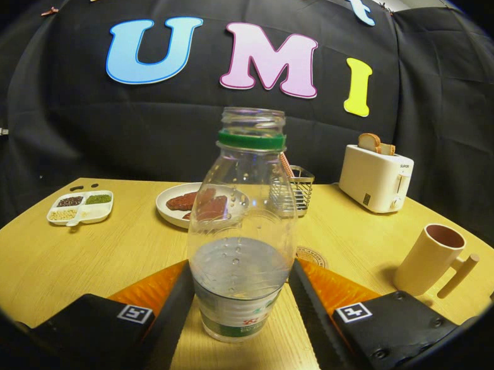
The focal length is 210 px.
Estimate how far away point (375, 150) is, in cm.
48.6
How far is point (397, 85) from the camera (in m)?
0.84
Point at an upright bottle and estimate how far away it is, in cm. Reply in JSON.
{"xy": [241, 239], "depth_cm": 9.0}
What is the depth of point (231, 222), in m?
0.09
